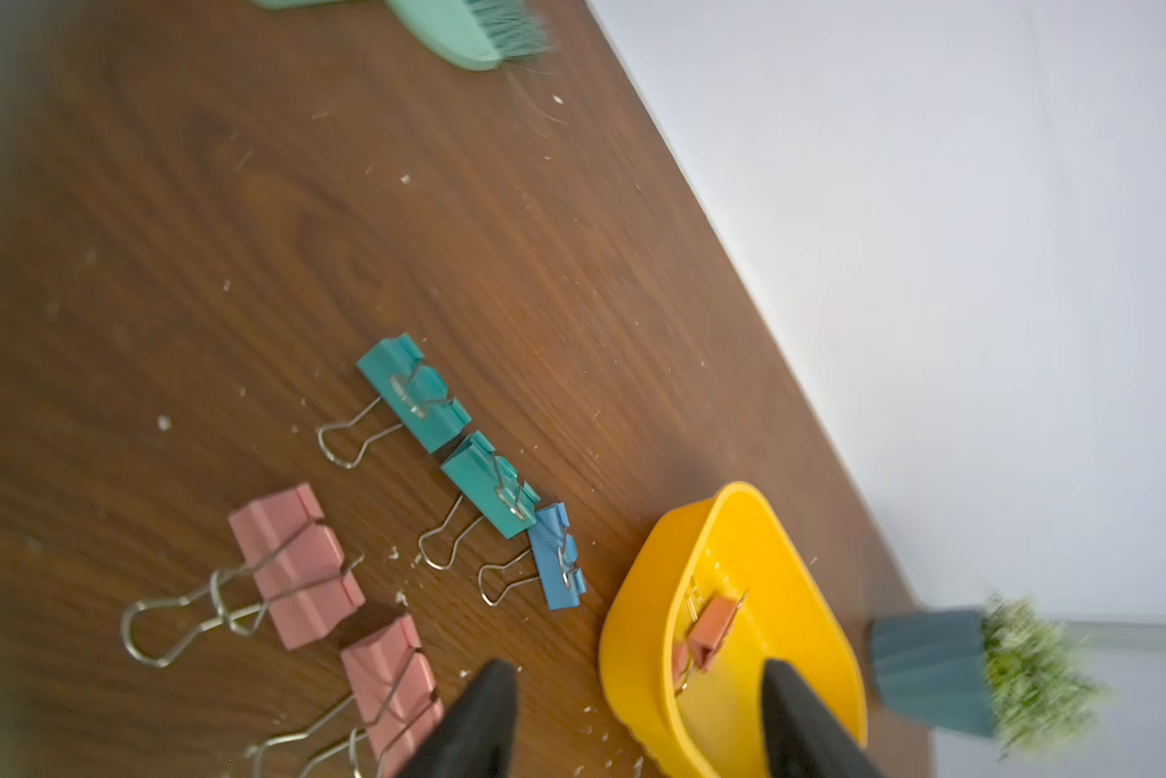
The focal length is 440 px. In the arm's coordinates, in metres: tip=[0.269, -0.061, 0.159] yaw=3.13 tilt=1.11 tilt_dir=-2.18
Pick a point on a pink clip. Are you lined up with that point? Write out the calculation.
Pink clip: at (394, 678)
Spot straight below the gripper: (383, 637)
Offset right in the image ≈ 0.007 m
Offset up in the image ≈ -0.014 m
Image right, in the arm's axes = (cos(yaw), sin(yaw)) = (cos(3.13), sin(3.13)) = (-1.000, 0.012)
Image up, in the arm's axes = (-sin(yaw), cos(yaw)) = (-0.012, -1.000)
Move = offset right × image right + offset up × image up = 0.007 × (-1.000, 0.012) + (-0.014) × (-0.012, -1.000) = (-0.007, 0.014) m
New position = tip + move = (0.269, -0.061) + (-0.007, 0.014) = (0.262, -0.047) m
Distance to move = √((-0.007)² + 0.014²) = 0.016 m
Lined up (within 0.02 m)? 0.016 < 0.02, so yes
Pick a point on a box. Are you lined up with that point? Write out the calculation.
Box: at (650, 603)
Spot straight below the gripper: (383, 637)
Offset right in the image ≈ 0.122 m
Offset up in the image ≈ 0.011 m
Image right, in the arm's axes = (cos(yaw), sin(yaw)) = (cos(3.13), sin(3.13)) = (-1.000, 0.012)
Image up, in the arm's axes = (-sin(yaw), cos(yaw)) = (-0.012, -1.000)
Move = offset right × image right + offset up × image up = 0.122 × (-1.000, 0.012) + 0.011 × (-0.012, -1.000) = (-0.122, -0.010) m
New position = tip + move = (0.269, -0.061) + (-0.122, -0.010) = (0.147, -0.071) m
Distance to move = √((-0.122)² + (-0.010)²) = 0.122 m
Lined up (within 0.02 m)? 0.122 ≥ 0.02, so no
